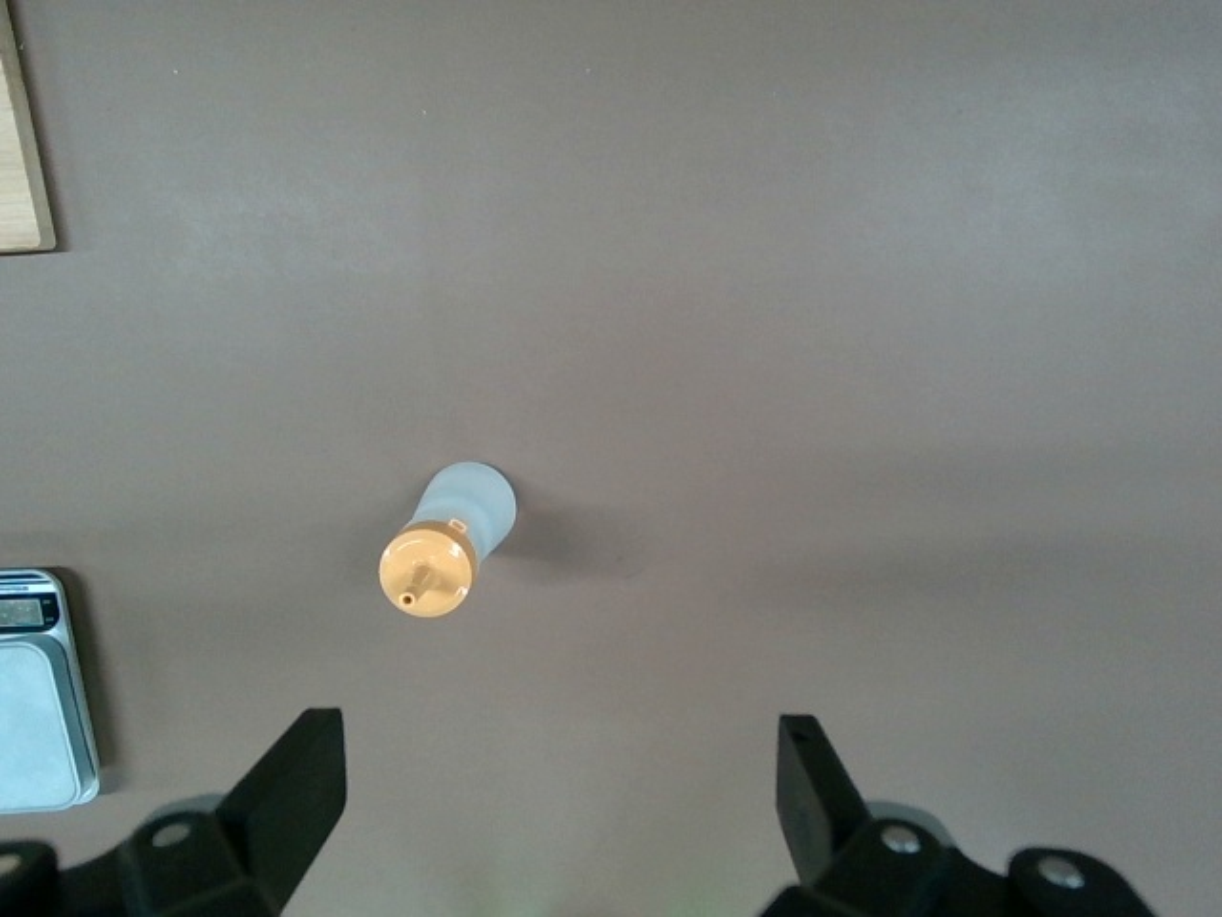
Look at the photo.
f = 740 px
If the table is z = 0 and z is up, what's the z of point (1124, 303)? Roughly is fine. 0 cm
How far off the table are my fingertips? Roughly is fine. 41 cm
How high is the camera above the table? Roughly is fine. 56 cm
